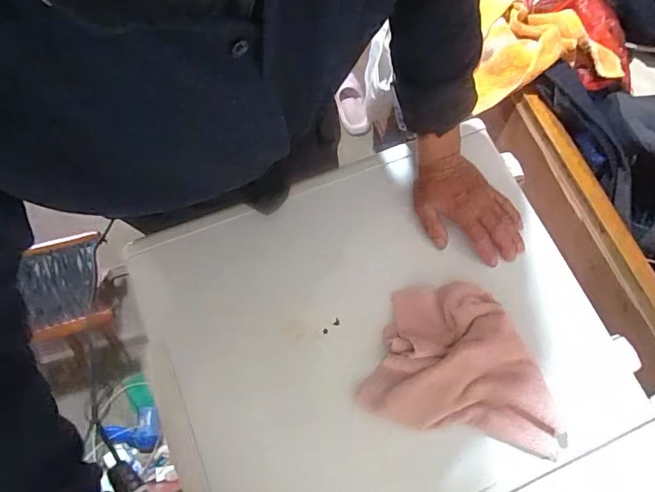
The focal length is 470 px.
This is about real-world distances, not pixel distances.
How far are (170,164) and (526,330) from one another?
1.436 feet

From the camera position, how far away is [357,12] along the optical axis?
322 millimetres

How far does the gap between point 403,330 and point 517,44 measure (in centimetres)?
51.3

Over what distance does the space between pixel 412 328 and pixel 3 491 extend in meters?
0.400

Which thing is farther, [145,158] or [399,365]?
[399,365]

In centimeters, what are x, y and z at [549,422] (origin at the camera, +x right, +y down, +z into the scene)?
(24.5, 19.5, 51.5)

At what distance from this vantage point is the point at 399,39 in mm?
498

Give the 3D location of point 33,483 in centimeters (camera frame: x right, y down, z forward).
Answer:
(-22.0, 17.8, 34.9)

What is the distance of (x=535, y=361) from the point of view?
1.718 feet

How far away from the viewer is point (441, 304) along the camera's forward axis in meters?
0.550

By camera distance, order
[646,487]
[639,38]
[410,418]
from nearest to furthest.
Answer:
[410,418], [646,487], [639,38]

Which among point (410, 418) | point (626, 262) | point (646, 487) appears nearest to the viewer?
point (410, 418)

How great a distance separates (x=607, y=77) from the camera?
0.825 metres

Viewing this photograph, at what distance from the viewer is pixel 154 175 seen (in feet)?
1.104

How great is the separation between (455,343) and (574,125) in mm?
400

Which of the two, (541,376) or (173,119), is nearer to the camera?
(173,119)

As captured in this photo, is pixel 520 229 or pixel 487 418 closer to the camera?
pixel 487 418

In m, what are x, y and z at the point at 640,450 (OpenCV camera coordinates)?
(0.380, 0.248, 0.566)

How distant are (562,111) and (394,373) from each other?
480mm

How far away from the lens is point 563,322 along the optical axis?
1.855ft

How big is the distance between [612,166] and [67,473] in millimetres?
757

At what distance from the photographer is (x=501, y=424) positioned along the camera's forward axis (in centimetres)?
51.0

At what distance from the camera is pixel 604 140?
0.680m
